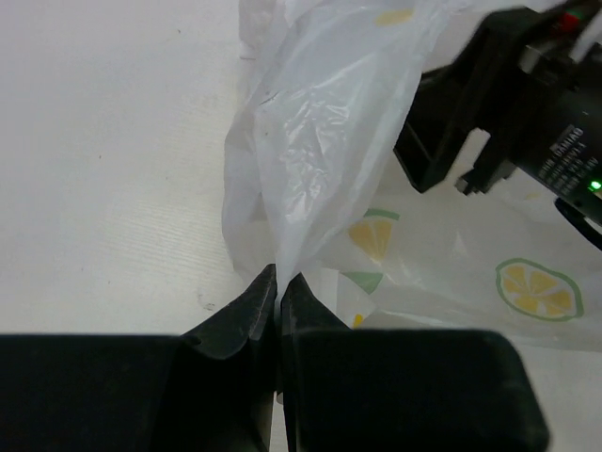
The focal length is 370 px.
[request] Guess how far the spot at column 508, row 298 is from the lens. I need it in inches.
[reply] 13.6 inches
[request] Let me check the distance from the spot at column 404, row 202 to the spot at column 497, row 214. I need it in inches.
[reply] 3.7 inches
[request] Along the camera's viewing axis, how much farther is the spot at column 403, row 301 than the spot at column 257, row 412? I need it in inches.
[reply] 10.6 inches
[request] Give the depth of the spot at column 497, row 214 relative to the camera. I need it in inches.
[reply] 14.0 inches
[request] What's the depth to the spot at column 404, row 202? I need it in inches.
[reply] 13.7 inches
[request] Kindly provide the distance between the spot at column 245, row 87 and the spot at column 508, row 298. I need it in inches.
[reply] 12.9 inches
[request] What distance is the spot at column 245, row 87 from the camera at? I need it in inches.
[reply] 14.4 inches
